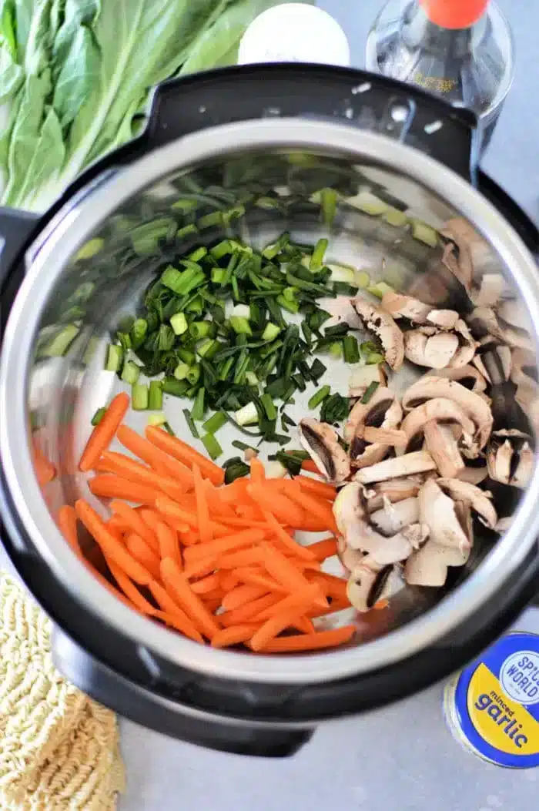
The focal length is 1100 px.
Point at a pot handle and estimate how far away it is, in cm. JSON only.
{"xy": [313, 102], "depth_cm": 49.7}
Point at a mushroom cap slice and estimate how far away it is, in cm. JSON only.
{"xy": [458, 397], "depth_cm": 54.4}
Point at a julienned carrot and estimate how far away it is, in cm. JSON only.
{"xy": [309, 641], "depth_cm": 51.3}
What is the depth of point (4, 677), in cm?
55.3
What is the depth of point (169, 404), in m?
0.586
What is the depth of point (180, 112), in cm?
49.4
